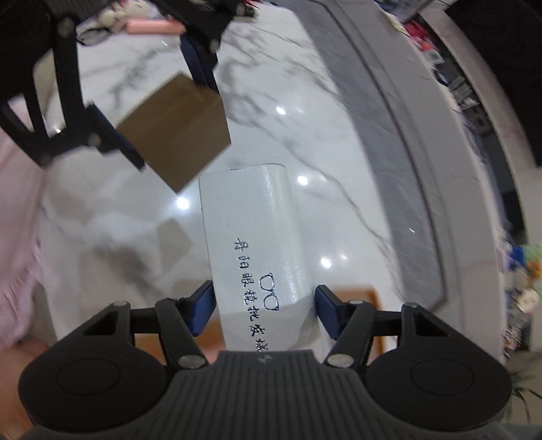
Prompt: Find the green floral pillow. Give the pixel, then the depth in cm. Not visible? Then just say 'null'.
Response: null

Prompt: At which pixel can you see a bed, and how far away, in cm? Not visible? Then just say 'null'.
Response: null

